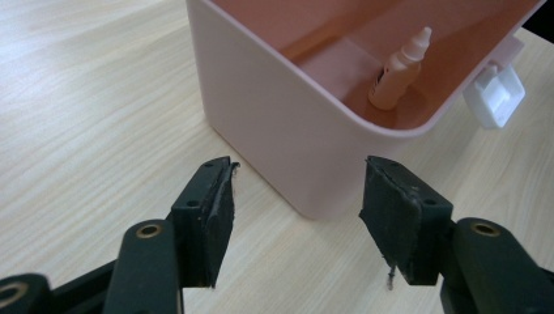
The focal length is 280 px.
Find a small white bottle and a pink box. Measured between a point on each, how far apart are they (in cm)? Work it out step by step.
Small white bottle: pixel (399, 75), depth ≈ 26.2 cm
Pink box: pixel (281, 89), depth ≈ 14.2 cm
Difference across the image ≈ 11.9 cm
Depth difference = 26.2 − 14.2 = 12.0 cm
Distance = √(difference across the image² + depth difference²) = √(11.9² + 12.0²) = 16.9 cm
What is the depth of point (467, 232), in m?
0.064
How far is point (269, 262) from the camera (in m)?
0.204
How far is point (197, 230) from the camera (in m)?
0.070
